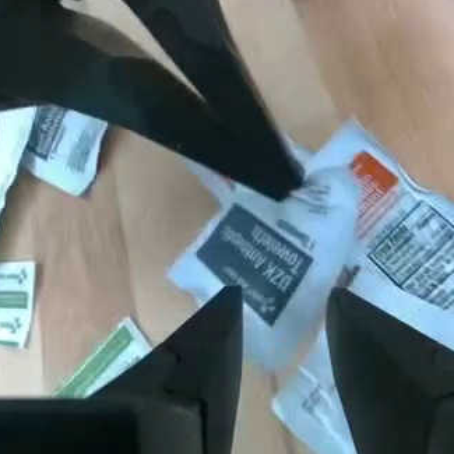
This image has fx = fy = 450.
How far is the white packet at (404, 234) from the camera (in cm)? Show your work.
Actual size ≈ 2.7 cm
Edge pixels: (374, 273), (436, 194)
Size in the image = √((436 - 374)² + (273 - 194)²) = 100 px
Depth = focal length × actual size / size in the image = 450 × 2.7 / 100 = 12.2 cm
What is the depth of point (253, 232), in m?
0.144
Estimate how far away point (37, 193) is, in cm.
19.7
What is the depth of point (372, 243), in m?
0.127
